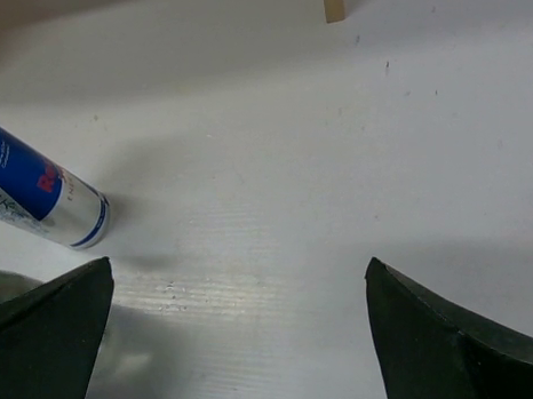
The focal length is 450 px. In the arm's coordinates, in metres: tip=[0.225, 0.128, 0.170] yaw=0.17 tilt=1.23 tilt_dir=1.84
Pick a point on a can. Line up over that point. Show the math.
Can: at (9, 180)
Going straight down, the gripper lands at: (318, 325)
Offset right in the image ≈ -0.163 m
Offset up in the image ≈ 0.078 m
Image right, in the arm's axes = (cos(yaw), sin(yaw)) = (cos(0.17), sin(0.17)) = (0.986, 0.169)
Image up, in the arm's axes = (-sin(yaw), cos(yaw)) = (-0.169, 0.986)
Move = offset right × image right + offset up × image up = -0.163 × (0.986, 0.169) + 0.078 × (-0.169, 0.986) = (-0.174, 0.049) m
Goal = tip + move = (0.225, 0.128) + (-0.174, 0.049) = (0.051, 0.177) m
Distance to move = √((-0.174)² + 0.049²) = 0.181 m
Lined up before the move (within 0.02 m)? 0.181 ≥ 0.02, so no
